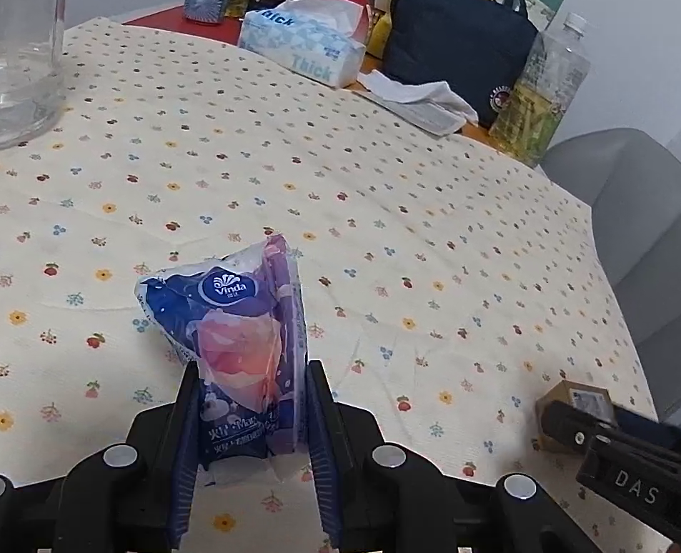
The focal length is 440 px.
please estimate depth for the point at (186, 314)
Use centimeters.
11.7 centimeters

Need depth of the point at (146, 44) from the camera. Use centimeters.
42.1 centimeters

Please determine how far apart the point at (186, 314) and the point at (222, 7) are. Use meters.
0.610 meters

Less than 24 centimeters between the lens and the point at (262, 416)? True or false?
true

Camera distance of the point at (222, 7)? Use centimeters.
55.0 centimeters

